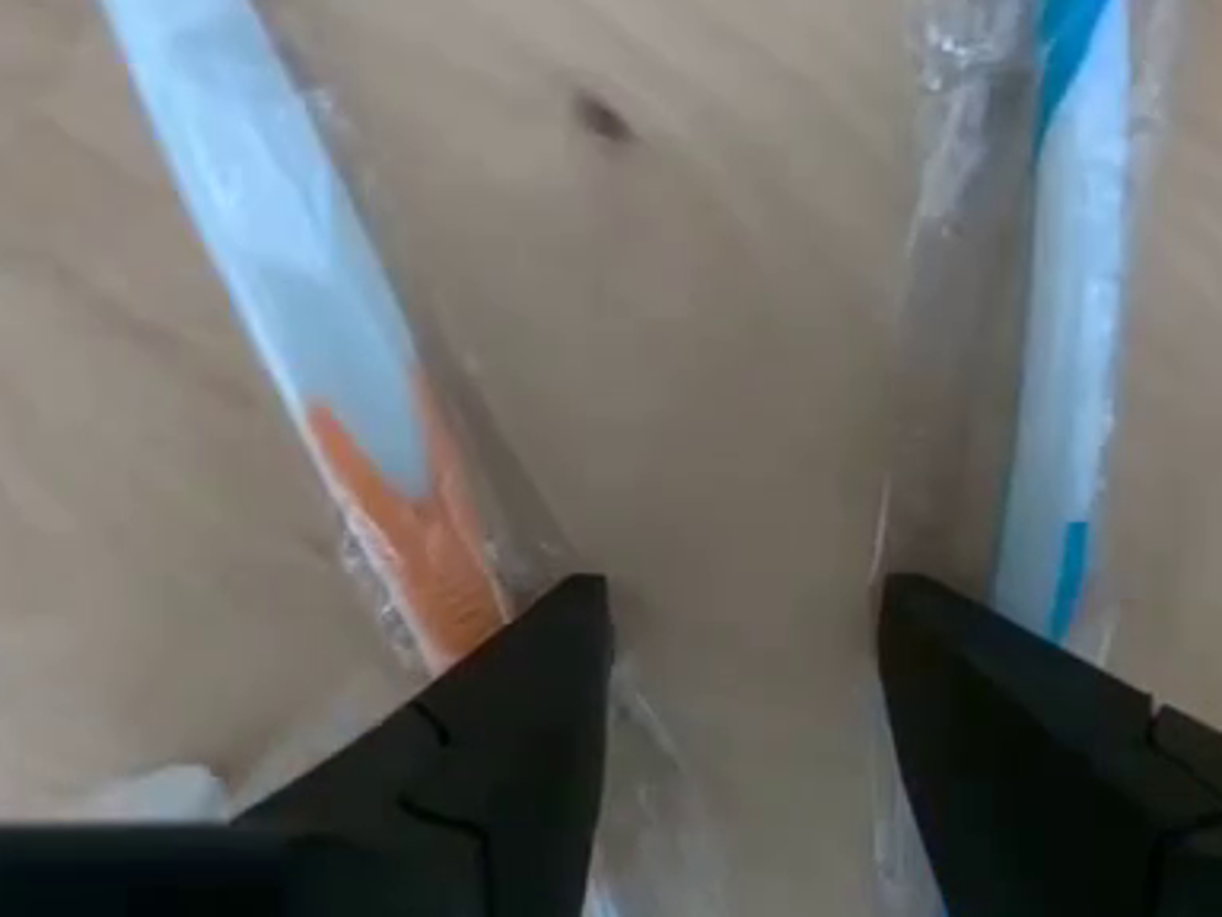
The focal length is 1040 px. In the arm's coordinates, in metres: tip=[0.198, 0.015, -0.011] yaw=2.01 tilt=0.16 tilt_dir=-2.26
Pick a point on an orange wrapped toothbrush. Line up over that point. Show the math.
Orange wrapped toothbrush: at (294, 370)
Spot straight below the gripper: (742, 606)
Offset right in the picture ≈ -0.047 m
Offset up in the picture ≈ 0.025 m
Picture right, in the arm's axes = (cos(yaw), sin(yaw)) = (cos(2.01), sin(2.01)) = (-0.425, 0.905)
Picture up, in the arm's axes = (-sin(yaw), cos(yaw)) = (-0.905, -0.425)
Move = offset right * picture right + offset up * picture up = -0.047 * (-0.425, 0.905) + 0.025 * (-0.905, -0.425) = (-0.003, -0.053) m
Target = tip + move = (0.198, 0.015) + (-0.003, -0.053) = (0.195, -0.038) m
Length of the move = sqrt((-0.003)^2 + (-0.053)^2) = 0.053 m
Lined up before the move (within 0.02 m)? 0.053 >= 0.02, so no
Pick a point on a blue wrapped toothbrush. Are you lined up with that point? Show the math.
Blue wrapped toothbrush: at (1067, 307)
Spot straight below the gripper: (742, 606)
Offset right in the picture ≈ 0.031 m
Offset up in the picture ≈ 0.032 m
Picture right, in the arm's axes = (cos(yaw), sin(yaw)) = (cos(2.01), sin(2.01)) = (-0.425, 0.905)
Picture up, in the arm's axes = (-sin(yaw), cos(yaw)) = (-0.905, -0.425)
Move = offset right * picture right + offset up * picture up = 0.031 * (-0.425, 0.905) + 0.032 * (-0.905, -0.425) = (-0.042, 0.014) m
Target = tip + move = (0.198, 0.015) + (-0.042, 0.014) = (0.156, 0.029) m
Length of the move = sqrt((-0.042)^2 + 0.014^2) = 0.044 m
Lined up (within 0.02 m)? 0.044 >= 0.02, so no
